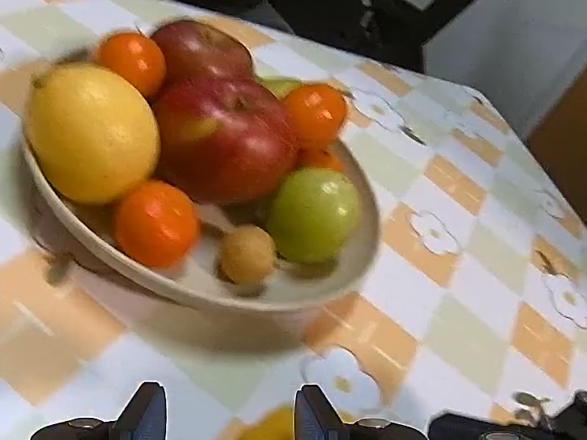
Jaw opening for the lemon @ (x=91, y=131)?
5.2 cm
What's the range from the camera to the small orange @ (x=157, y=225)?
24.1 cm
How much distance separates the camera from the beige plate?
29.1 cm
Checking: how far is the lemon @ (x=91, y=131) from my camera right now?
22.9 cm
